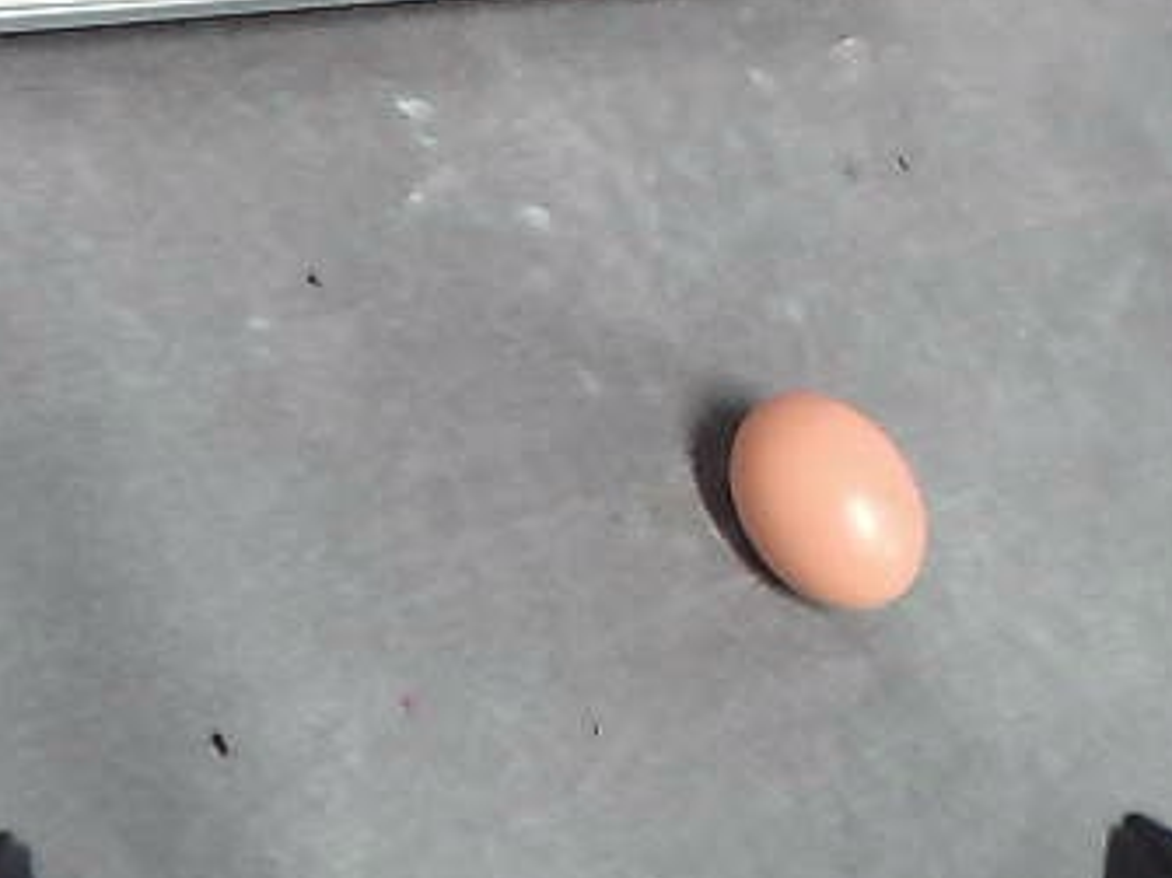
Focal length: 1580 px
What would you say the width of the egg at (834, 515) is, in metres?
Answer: 0.045 m
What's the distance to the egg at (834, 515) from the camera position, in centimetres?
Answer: 39.3 cm
